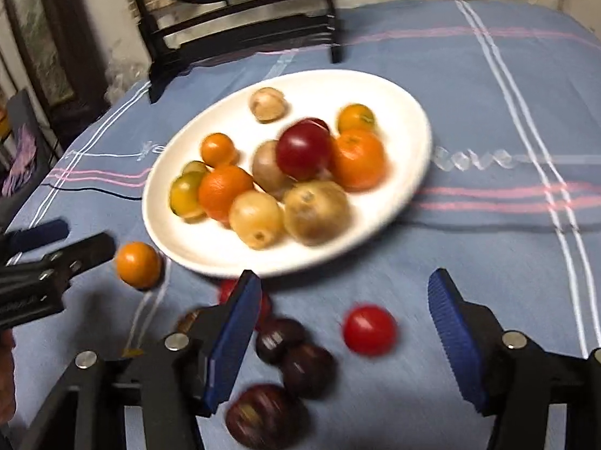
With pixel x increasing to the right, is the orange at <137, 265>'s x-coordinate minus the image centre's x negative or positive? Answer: negative
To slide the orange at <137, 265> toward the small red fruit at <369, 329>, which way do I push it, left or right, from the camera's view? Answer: right
